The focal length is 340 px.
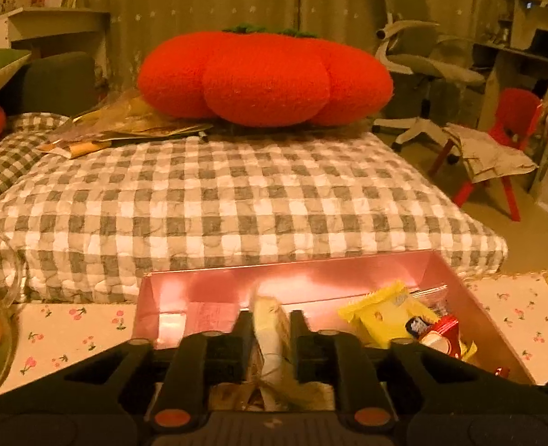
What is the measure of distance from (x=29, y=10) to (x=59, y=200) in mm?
1132

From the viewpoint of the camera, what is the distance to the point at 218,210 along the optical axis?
0.964ft

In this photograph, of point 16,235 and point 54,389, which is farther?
point 16,235

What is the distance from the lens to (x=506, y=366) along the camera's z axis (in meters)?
0.187

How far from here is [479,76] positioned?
1437 mm

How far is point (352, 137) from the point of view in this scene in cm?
47.1

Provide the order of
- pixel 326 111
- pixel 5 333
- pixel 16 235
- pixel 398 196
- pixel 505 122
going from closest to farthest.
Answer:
pixel 5 333 → pixel 16 235 → pixel 398 196 → pixel 326 111 → pixel 505 122

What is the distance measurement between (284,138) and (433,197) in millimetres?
197

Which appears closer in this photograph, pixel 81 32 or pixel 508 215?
pixel 508 215

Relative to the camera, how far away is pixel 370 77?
1.324 feet

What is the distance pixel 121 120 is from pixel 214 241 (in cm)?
24.5

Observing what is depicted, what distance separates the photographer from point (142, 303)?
222 mm

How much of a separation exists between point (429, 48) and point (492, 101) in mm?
540

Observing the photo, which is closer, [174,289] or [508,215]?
[174,289]

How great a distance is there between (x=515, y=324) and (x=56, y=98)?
85.0cm

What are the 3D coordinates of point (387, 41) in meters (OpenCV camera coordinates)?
(0.563, -0.906, 1.449)

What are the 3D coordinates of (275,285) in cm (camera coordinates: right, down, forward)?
(0.1, 5.1, 27.2)

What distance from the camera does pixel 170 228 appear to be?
28.0cm

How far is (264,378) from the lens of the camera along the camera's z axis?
13.4cm

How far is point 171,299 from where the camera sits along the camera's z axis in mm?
259

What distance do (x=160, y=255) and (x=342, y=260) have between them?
15.1 cm

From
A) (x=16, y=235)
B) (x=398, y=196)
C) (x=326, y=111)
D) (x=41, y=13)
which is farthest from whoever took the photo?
(x=41, y=13)

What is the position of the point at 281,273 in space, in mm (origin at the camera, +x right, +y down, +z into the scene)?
(6, 40, 268)
